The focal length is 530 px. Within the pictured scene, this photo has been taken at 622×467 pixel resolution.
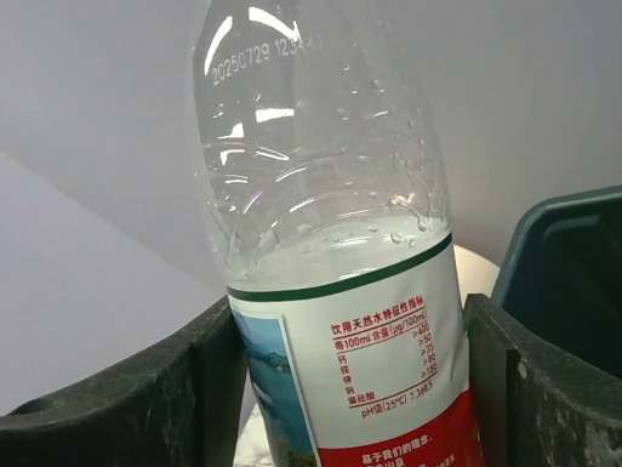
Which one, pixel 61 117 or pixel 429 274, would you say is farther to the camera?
pixel 61 117

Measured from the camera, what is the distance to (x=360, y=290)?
104 millimetres

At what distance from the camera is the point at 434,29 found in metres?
0.374

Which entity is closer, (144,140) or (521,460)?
(521,460)

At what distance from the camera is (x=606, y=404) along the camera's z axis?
0.214 feet

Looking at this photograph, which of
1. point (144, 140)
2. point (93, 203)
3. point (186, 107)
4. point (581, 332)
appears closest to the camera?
point (581, 332)

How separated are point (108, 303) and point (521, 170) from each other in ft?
2.393

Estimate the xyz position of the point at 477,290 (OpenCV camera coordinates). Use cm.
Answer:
(16.7, 5.7, 51.2)

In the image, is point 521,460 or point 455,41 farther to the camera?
point 455,41

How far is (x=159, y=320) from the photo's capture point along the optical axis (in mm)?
976

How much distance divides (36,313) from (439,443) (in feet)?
2.862

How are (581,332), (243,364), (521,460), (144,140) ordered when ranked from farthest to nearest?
(144,140) → (581,332) → (243,364) → (521,460)

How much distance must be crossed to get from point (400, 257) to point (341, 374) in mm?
27

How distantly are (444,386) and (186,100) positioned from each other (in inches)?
20.18

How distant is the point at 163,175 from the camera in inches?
28.83

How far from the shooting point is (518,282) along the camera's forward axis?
310 millimetres

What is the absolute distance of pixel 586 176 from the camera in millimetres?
419

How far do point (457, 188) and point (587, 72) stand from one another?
0.176 meters

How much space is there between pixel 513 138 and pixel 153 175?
496mm

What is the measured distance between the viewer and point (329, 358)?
107 millimetres

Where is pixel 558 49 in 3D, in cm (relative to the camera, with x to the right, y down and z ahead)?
(17.1, -12.8, 34.4)

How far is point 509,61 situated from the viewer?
367mm

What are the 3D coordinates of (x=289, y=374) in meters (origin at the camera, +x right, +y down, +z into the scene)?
(-0.004, 0.030, 0.112)
